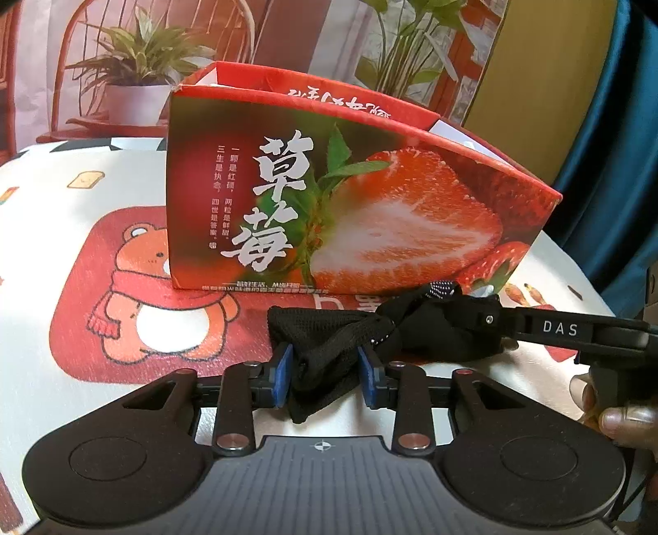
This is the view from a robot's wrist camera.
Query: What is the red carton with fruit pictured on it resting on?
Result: A patterned tablecloth
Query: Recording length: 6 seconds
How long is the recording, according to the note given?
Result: The recording is 6 seconds long.
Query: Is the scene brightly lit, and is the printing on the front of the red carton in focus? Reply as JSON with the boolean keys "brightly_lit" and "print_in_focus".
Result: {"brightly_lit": true, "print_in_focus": true}
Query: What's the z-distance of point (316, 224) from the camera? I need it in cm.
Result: Around 17.5 centimetres
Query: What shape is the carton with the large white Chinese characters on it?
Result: It is a rectangular box.
